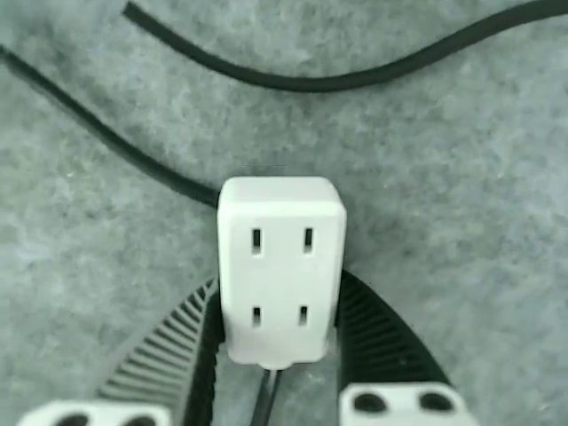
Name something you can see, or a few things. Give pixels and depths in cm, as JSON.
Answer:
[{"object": "white outlet socket", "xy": [280, 258], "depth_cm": 9.7}]

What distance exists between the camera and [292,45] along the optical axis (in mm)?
109

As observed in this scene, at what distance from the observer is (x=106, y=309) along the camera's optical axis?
0.385 feet

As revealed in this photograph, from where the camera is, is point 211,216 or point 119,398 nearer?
point 119,398

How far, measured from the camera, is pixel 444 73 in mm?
117

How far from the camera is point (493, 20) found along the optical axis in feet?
0.36

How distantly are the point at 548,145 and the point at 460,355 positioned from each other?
7.4cm

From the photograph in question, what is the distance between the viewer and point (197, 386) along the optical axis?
8.2 cm

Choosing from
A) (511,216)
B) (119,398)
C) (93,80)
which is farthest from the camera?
(511,216)

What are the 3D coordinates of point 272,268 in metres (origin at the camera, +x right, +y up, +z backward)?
(-0.003, -0.013, -0.098)

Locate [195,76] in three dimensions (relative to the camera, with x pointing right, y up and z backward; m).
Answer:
(-0.023, 0.037, -0.108)

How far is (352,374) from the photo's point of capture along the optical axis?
0.271ft

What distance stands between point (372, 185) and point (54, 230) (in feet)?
0.30

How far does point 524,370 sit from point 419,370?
8.7cm

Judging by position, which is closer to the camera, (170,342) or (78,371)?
(170,342)

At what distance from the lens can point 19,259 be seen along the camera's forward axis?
0.11 metres

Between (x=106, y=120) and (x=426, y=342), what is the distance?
0.394 feet

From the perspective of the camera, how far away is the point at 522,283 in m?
0.14
